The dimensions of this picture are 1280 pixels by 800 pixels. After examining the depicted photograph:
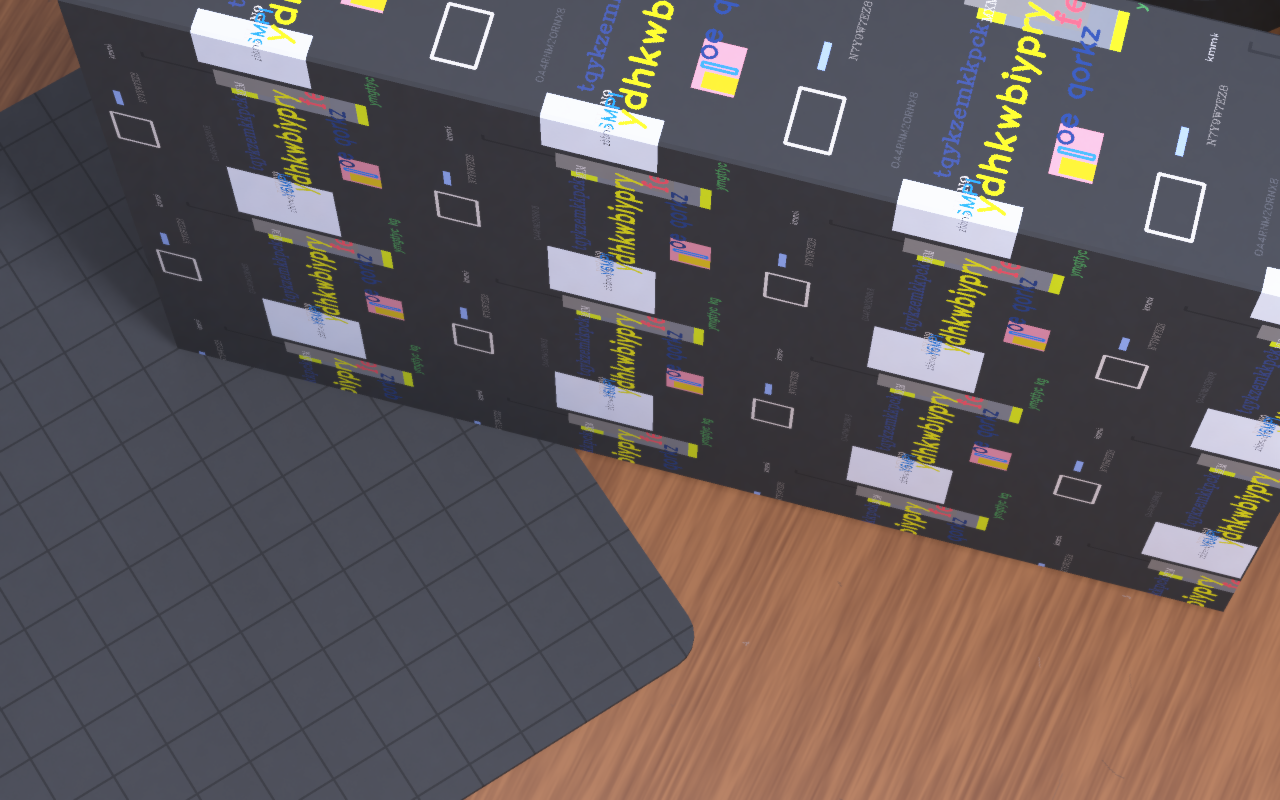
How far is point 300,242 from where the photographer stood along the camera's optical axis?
0.778 meters

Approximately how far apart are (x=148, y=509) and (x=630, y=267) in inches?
7.21

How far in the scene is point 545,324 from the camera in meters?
0.785

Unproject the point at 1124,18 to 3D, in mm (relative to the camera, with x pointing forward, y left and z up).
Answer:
(687, -104, 82)

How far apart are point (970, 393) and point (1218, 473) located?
2.45 inches

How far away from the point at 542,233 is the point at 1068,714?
0.207m

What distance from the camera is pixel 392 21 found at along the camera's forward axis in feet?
2.250

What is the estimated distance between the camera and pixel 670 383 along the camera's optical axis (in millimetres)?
799

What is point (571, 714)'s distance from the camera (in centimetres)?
83.4

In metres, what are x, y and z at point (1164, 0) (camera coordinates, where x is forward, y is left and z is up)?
(0.880, -0.144, 0.110)

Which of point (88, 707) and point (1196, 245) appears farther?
point (88, 707)

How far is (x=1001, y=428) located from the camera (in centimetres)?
76.9

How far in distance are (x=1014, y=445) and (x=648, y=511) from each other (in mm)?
121

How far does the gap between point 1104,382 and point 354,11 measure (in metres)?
0.189

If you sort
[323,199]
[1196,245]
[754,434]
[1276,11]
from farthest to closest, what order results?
[1276,11] → [754,434] → [323,199] → [1196,245]

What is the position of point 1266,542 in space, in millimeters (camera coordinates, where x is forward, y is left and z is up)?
(854, -167, -38)

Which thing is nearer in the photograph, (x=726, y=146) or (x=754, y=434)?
(x=726, y=146)

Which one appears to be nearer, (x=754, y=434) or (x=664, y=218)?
(x=664, y=218)

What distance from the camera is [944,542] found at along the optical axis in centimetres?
85.4

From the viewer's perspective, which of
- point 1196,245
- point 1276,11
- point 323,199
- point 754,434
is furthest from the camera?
point 1276,11

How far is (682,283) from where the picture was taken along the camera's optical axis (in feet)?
2.426

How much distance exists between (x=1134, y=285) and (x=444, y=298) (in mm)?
188

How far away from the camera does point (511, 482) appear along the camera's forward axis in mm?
858
